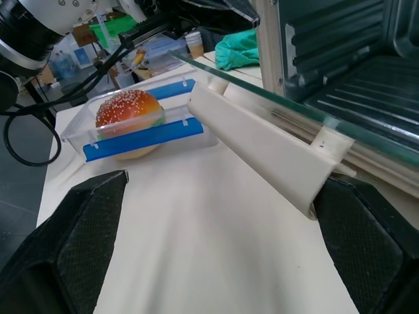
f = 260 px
Between the point at [234, 45] and the white bar handle at [262, 150], the nearer to the camera turns out to be the white bar handle at [262, 150].
Checking the point at [108, 59] against the point at [246, 57], the farther from the camera turns out to be the point at [246, 57].
Of the two, the point at [83, 111] and the point at [142, 15], the farther is the point at [83, 111].
In this image, the depth of the point at [311, 62] is roughly 28.9 cm.
The depth of the point at [343, 95] is 28.2 cm.
The distance of the point at [234, 45] from the point at [83, 111] is about 37.7 cm.
